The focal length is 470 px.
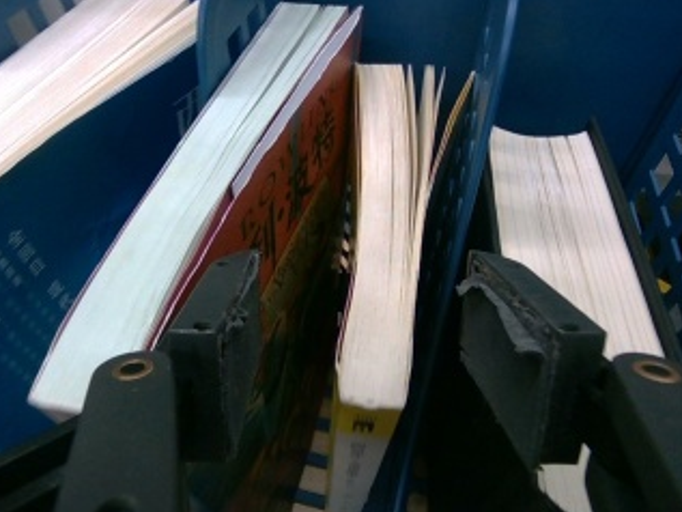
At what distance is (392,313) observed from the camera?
11.1cm

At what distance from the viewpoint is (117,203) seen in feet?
0.533

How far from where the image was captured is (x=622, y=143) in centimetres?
21.5

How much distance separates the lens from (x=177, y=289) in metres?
0.094

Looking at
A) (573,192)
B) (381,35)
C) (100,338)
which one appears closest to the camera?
(100,338)

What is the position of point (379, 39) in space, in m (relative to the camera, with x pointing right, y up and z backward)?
(0.017, 0.095, -0.205)

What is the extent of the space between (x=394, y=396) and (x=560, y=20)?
0.165 m

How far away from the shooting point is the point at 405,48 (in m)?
0.205

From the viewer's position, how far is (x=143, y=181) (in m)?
0.172

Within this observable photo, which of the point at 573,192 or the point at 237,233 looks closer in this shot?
the point at 237,233

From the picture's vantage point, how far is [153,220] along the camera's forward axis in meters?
0.106

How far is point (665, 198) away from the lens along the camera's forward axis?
0.619 ft

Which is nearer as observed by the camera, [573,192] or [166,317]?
[166,317]

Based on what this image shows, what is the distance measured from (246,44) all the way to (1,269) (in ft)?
0.341

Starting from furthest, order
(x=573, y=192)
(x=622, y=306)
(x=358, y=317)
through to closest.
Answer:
(x=573, y=192), (x=622, y=306), (x=358, y=317)

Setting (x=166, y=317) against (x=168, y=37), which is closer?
(x=166, y=317)

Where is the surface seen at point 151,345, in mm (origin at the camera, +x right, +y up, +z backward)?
(-34, -16, -82)

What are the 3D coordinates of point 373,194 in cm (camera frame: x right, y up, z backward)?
(0.9, 1.8, -13.6)

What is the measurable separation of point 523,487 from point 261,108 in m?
0.118

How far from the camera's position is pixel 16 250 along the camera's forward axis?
0.127 m

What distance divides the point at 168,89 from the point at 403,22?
0.101 meters

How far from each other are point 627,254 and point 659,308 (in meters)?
0.021

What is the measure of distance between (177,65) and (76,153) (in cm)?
4.9
